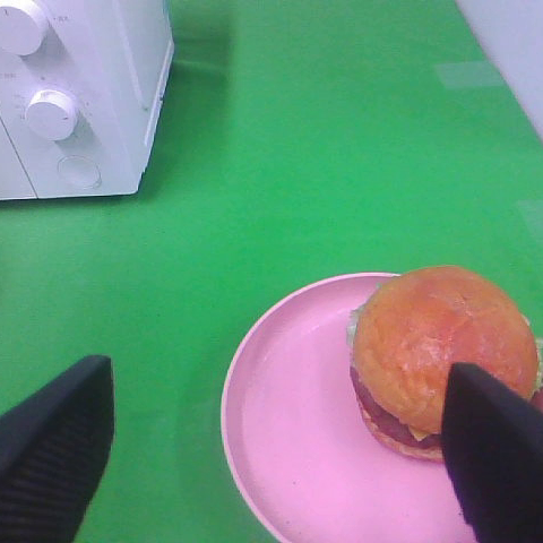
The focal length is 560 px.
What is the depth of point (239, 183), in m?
0.54
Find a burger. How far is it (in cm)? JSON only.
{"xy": [442, 353], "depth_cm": 29.4}
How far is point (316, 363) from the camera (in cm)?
39.6
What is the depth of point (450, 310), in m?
0.30
